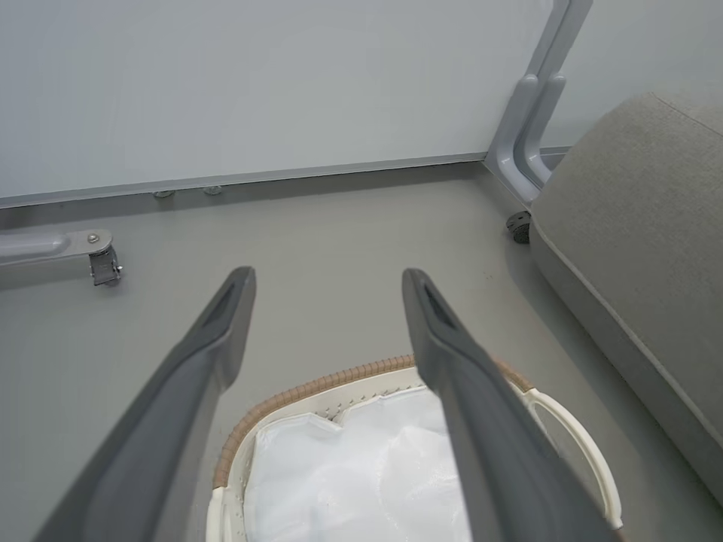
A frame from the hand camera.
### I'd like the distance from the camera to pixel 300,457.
35.3 centimetres.

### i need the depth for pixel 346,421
36.9 centimetres.

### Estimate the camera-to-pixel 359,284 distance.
60.0 centimetres.

